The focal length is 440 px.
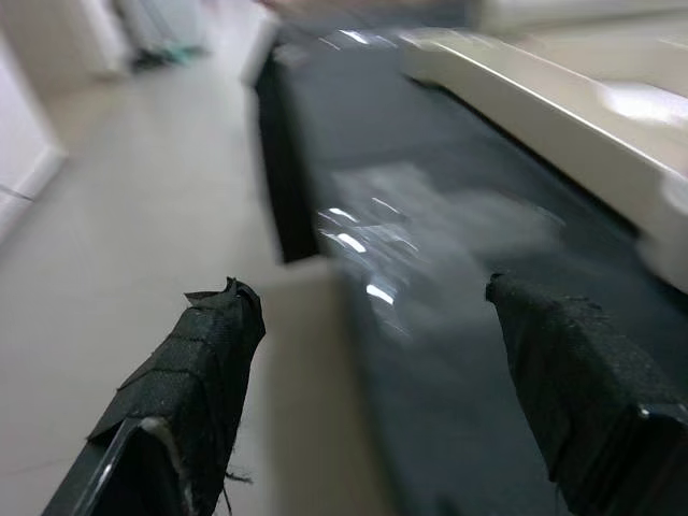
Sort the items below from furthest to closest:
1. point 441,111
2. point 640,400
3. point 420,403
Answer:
1. point 441,111
2. point 420,403
3. point 640,400

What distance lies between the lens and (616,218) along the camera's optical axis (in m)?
0.27

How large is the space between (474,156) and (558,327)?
31.5 centimetres

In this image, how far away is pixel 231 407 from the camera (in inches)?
3.28

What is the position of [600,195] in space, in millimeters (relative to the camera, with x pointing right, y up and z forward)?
(163, 42, 281)

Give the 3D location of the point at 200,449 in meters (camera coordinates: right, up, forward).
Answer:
(-0.024, -0.031, 0.070)

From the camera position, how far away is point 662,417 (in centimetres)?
5.8

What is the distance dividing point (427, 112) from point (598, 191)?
21.9 centimetres

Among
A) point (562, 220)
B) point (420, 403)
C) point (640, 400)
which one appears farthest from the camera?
point (562, 220)

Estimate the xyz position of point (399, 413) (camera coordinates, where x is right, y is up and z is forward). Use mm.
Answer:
(21, -65, 183)

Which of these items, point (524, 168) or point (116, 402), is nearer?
point (116, 402)

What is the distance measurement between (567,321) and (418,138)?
0.36 metres

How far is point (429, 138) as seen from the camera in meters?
0.41

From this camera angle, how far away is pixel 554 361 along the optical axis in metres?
0.08

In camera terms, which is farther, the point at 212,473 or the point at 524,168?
the point at 524,168

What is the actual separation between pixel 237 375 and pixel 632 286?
0.737 feet

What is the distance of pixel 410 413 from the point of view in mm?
181

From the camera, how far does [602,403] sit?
6.4 cm

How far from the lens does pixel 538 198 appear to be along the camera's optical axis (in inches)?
11.88

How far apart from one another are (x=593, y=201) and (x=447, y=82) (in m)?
0.25

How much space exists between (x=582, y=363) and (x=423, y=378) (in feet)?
0.42

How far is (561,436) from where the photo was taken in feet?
0.24

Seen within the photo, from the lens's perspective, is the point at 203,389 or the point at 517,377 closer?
the point at 203,389
